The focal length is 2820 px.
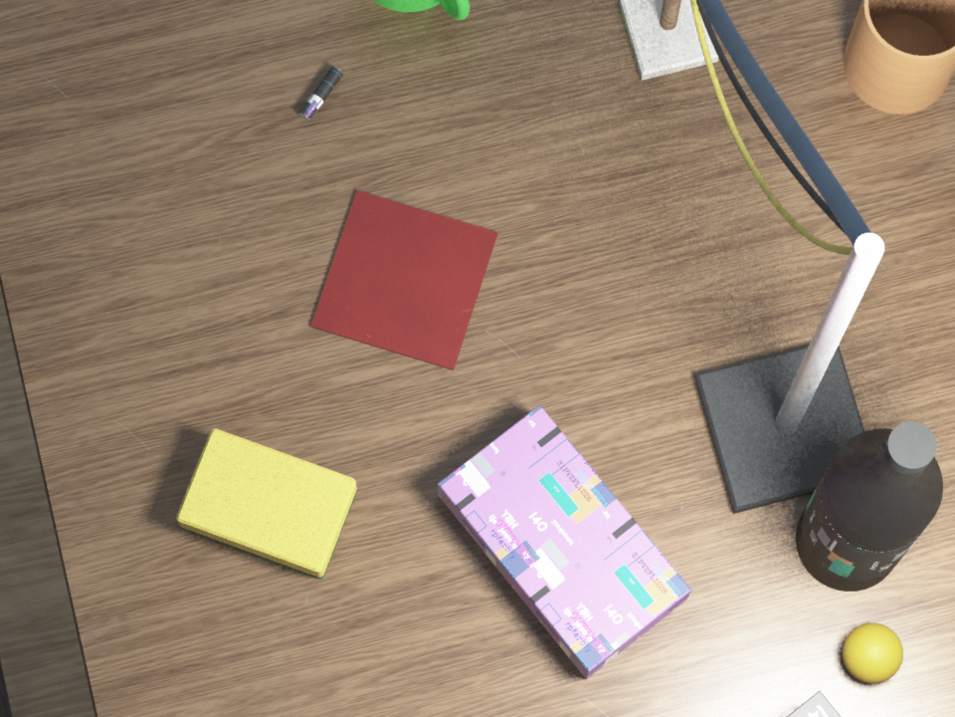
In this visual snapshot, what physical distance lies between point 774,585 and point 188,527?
421 mm

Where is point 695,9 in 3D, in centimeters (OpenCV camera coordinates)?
(15.4, -24.6, 198.8)

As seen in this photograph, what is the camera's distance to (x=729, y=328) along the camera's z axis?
2073mm

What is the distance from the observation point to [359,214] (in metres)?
2.090

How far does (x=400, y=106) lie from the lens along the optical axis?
211.6 cm

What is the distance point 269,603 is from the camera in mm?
2019

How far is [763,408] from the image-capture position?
2.042m

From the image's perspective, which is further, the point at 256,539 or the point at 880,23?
the point at 880,23

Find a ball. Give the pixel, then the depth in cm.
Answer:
[872, 652], 196.9 cm

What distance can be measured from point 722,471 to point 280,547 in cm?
32.4

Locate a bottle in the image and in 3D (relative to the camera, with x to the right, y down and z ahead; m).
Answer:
[870, 507], at (0.254, 0.096, 1.820)

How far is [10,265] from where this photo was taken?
208.3cm

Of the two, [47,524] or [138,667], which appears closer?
[138,667]

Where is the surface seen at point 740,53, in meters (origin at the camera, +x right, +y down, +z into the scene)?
(0.173, -0.200, 1.854)

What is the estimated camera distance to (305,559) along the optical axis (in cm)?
199.6

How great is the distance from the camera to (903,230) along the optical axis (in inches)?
82.39

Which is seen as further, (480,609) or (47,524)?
(47,524)

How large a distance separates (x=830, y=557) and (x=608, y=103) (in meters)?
0.399

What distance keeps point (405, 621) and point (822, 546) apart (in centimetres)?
30.4
